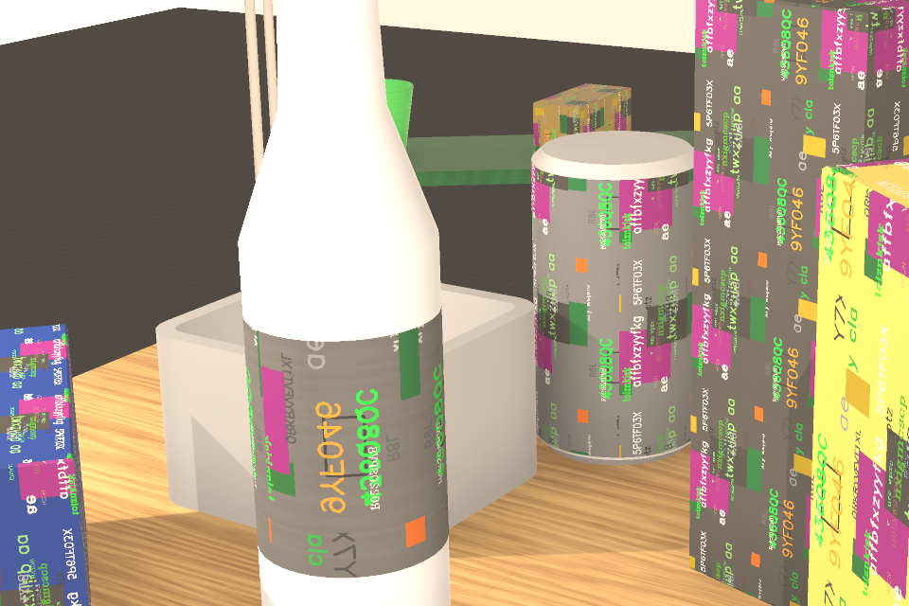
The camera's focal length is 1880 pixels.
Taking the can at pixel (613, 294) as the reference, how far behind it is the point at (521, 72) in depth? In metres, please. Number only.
4.552
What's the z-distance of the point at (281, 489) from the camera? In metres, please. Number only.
0.561
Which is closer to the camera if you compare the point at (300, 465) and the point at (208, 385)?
point at (300, 465)
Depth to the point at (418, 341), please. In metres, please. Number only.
0.551
